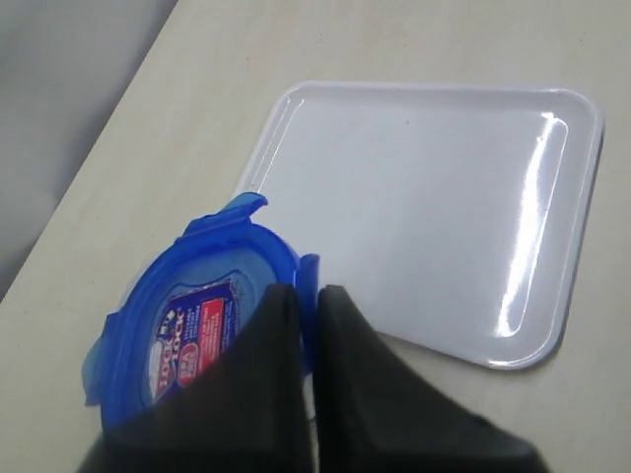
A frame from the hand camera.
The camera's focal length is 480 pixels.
> Quick one: how much further out is point (516, 294) than point (199, 329)? No need to be exact.
13 cm
> Quick one: how much further out is point (395, 16) than point (355, 204)? No need to be exact.
7 cm
> Quick one: how much further out is point (49, 296) than point (434, 352)? No need to be exact.
19 cm
> Say the depth of point (74, 67). No need to be exact.
54 cm
> Length of the straight line joining point (434, 352) and point (74, 67)? No need to be exact.
48 cm
> Give me the direct distance from point (395, 16) to point (355, 204). No need to be exact.
19 cm
